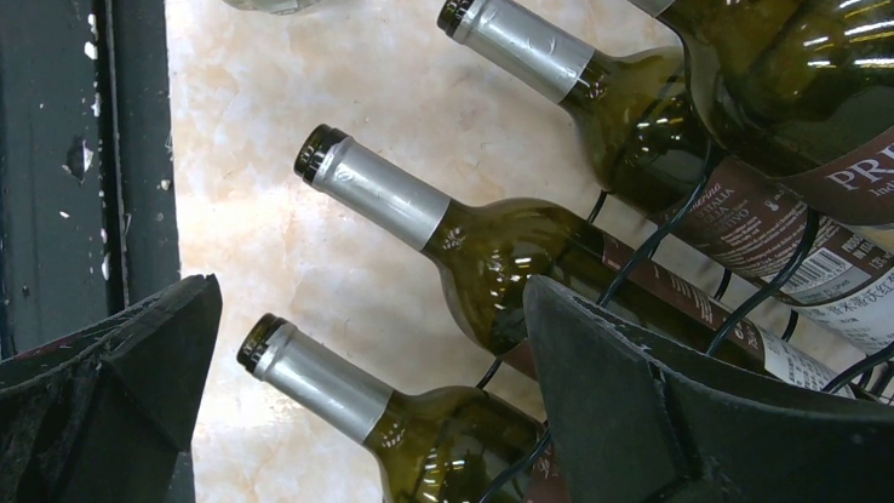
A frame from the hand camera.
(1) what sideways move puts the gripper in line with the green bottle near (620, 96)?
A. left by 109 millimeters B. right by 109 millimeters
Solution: B. right by 109 millimeters
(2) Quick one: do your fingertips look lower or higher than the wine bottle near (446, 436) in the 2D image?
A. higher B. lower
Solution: A. higher
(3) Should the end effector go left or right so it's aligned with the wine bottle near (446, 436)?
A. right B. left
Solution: A. right
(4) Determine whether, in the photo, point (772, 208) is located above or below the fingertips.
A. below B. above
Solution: B. above
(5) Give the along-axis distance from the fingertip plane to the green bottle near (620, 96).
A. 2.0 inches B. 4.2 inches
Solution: B. 4.2 inches
